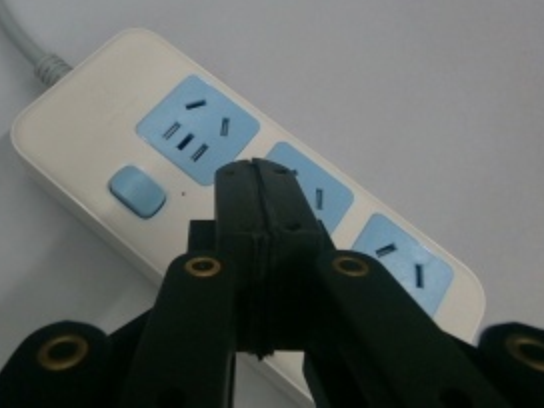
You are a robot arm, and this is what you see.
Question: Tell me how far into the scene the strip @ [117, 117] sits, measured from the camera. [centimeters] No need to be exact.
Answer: about 15 centimeters

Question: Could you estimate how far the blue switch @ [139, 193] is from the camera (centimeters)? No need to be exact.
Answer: about 14 centimeters

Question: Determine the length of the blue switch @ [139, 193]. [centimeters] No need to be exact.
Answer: about 2 centimeters

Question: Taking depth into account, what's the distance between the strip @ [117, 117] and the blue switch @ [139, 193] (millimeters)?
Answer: about 30 millimeters

